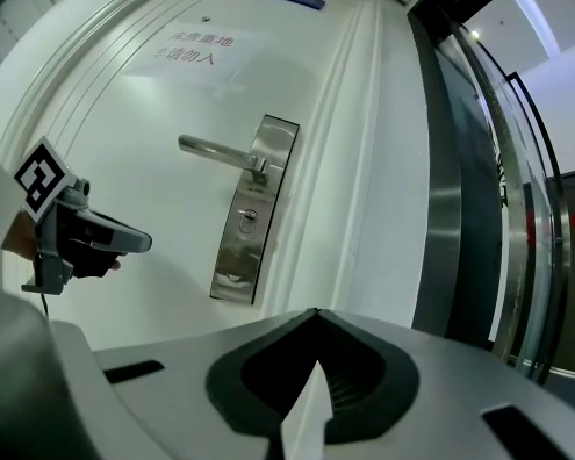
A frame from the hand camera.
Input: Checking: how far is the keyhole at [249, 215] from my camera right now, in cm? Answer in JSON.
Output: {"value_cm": 27.9}
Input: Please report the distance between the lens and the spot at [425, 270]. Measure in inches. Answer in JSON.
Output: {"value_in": 11.4}
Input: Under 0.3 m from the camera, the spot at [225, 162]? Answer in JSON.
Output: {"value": true}
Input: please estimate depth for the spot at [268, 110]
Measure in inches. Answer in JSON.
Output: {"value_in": 12.2}
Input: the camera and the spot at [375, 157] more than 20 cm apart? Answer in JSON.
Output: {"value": true}
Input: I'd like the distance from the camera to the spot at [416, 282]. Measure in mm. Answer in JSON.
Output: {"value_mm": 294}
